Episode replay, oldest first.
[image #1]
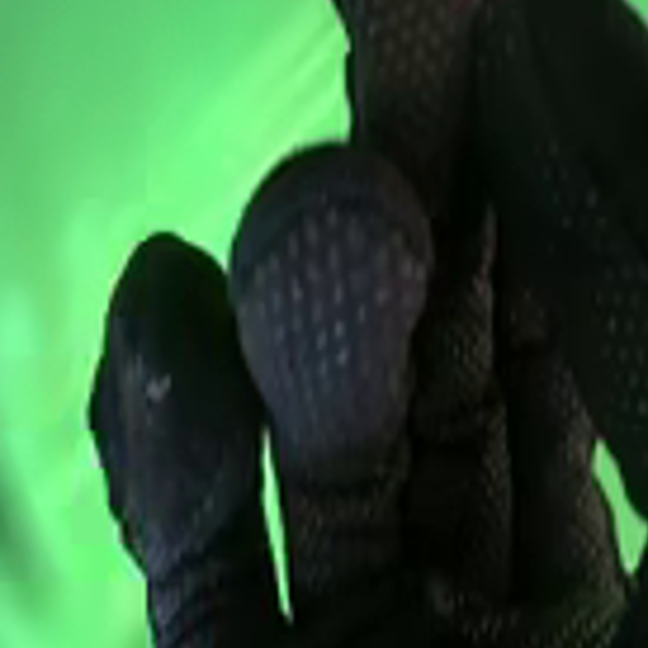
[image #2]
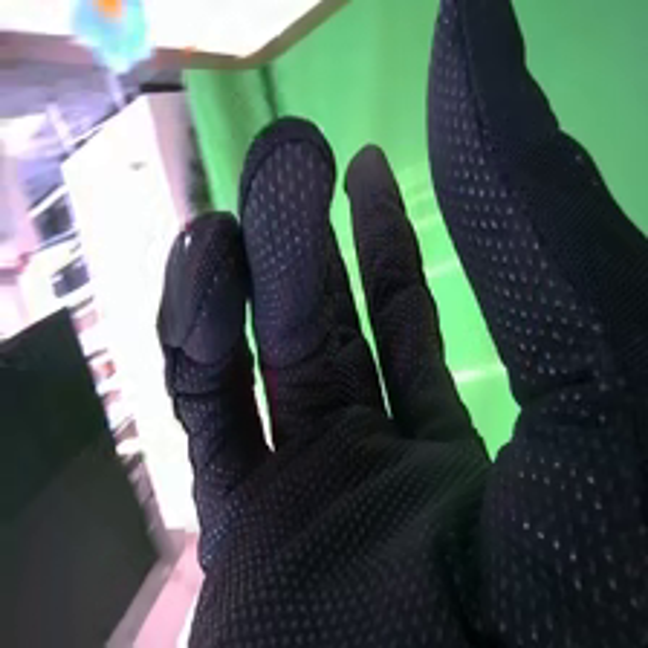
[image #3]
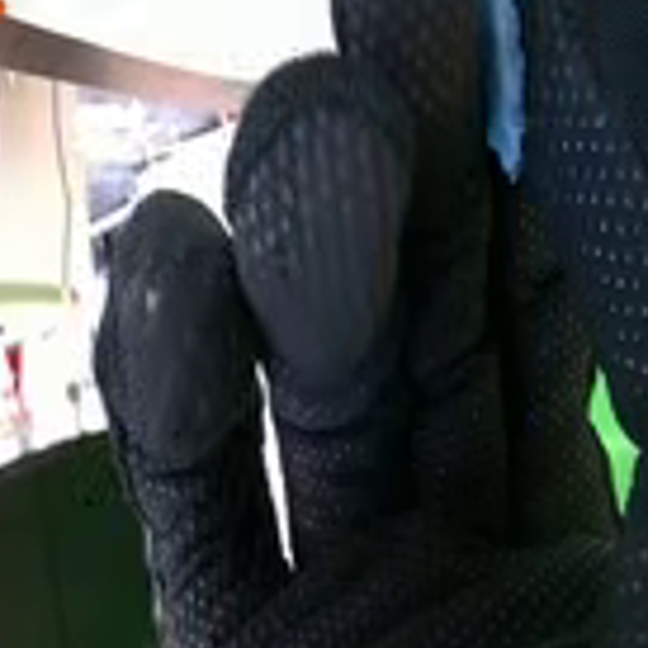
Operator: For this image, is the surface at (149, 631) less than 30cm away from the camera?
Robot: no
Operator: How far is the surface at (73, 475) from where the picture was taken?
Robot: approx. 64.9cm
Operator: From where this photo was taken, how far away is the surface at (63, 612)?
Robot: approx. 62.3cm
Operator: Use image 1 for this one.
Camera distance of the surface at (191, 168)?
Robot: approx. 84.2cm
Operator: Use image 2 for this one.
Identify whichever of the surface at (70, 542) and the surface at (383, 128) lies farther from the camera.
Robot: the surface at (383, 128)
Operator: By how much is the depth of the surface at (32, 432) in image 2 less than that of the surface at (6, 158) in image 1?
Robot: 23.6cm
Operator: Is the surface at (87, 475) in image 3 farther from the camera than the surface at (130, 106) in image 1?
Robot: no
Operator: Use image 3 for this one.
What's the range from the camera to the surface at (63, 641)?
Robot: approx. 62.0cm
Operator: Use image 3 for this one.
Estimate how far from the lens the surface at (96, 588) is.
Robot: approx. 64.4cm
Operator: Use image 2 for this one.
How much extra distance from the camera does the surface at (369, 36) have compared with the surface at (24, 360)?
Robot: approx. 24.4cm
